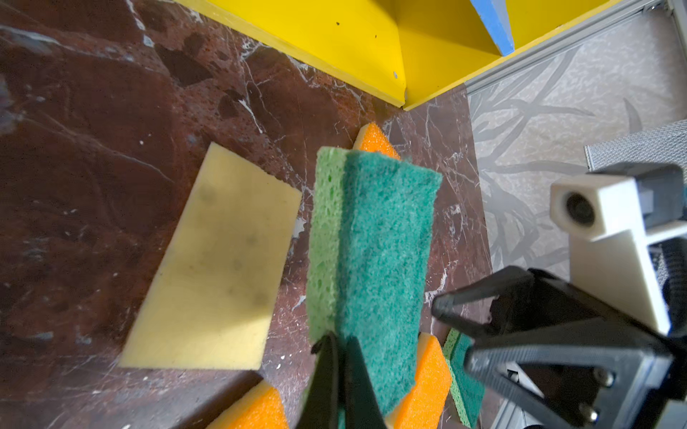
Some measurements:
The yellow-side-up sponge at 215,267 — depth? It's about 14.3 cm away.
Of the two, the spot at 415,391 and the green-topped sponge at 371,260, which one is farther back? the spot at 415,391
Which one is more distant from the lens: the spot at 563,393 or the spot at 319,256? The spot at 563,393, I'd say.
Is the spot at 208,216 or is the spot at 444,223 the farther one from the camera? The spot at 444,223 is the more distant one.
